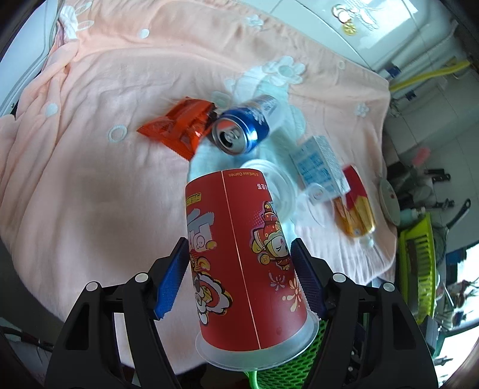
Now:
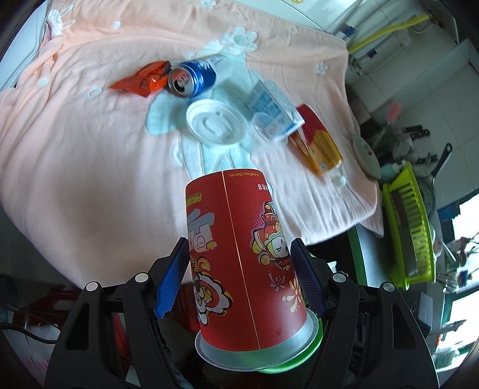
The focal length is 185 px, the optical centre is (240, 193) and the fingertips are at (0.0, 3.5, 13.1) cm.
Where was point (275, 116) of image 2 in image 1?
[324, 182]
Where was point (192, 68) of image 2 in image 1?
[244, 122]
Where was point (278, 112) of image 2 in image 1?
[328, 178]
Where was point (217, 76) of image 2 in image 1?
[269, 130]
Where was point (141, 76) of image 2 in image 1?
[181, 125]
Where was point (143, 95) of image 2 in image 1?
[185, 156]
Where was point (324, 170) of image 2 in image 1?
[357, 235]
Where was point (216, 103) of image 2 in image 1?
[266, 164]
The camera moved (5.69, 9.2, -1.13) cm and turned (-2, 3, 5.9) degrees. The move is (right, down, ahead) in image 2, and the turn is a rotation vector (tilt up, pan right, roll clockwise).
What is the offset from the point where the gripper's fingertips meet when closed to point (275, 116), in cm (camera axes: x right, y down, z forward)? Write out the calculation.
In image 1: (324, 182)
Lens distortion: too large to triangulate
Estimated depth ≈ 29.7 cm
Right of the camera ≈ 6.1 cm
Down from the camera ≈ -13.4 cm
From the fingertips = (right, down, depth) - fingertips = (6.1, -13.4, 29.7) - (0.0, 3.5, 13.1) = (6.1, -16.9, 16.6) cm
Would closing now pinch that exact spot? no
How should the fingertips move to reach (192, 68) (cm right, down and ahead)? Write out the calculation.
In image 1: (244, 122)
Lens distortion: too large to triangulate
Estimated depth ≈ 21.9 cm
Right of the camera ≈ -7.1 cm
Down from the camera ≈ -18.2 cm
From the fingertips = (right, down, depth) - fingertips = (-7.1, -18.2, 21.9) - (0.0, 3.5, 13.1) = (-7.1, -21.7, 8.8) cm
Would closing now pinch that exact spot? no
